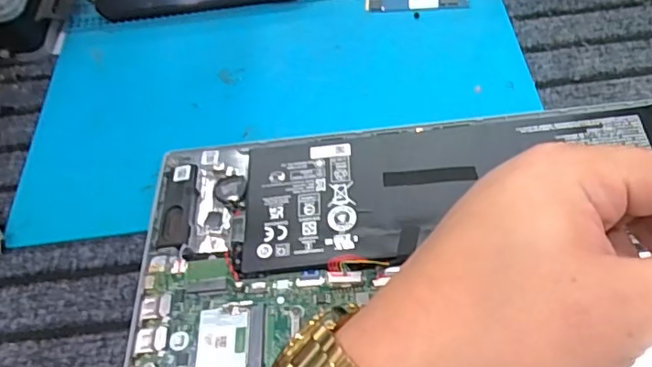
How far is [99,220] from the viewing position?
0.370 m

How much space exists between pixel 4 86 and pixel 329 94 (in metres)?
0.244

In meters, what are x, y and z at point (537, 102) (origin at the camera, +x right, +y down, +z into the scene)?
(0.140, -0.053, 0.359)

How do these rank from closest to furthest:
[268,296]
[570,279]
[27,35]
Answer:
[570,279], [268,296], [27,35]

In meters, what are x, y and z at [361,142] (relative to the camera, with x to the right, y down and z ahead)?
(0.023, -0.025, 0.345)

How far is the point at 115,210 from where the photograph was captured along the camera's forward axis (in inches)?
14.68

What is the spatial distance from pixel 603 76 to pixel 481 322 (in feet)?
0.917

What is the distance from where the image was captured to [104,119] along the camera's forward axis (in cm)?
40.1

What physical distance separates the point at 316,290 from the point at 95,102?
0.718 feet

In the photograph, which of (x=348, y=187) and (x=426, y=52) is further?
(x=426, y=52)

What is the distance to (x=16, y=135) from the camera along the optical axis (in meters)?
0.422

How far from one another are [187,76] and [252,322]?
0.675ft

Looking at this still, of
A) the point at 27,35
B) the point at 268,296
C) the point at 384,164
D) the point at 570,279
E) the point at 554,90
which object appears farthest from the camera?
the point at 27,35

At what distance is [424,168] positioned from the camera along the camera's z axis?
328 mm

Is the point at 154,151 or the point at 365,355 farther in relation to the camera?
the point at 154,151

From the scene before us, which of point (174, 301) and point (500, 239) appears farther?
point (174, 301)

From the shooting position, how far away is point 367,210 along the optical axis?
31.8 centimetres

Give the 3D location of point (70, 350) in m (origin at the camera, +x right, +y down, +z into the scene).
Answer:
(-0.138, 0.092, 0.321)

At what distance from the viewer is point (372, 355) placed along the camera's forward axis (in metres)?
0.167

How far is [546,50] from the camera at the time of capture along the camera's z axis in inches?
15.24

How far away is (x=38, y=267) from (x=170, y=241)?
0.295 ft

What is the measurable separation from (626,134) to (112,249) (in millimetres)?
315

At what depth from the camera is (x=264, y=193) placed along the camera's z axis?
1.089ft
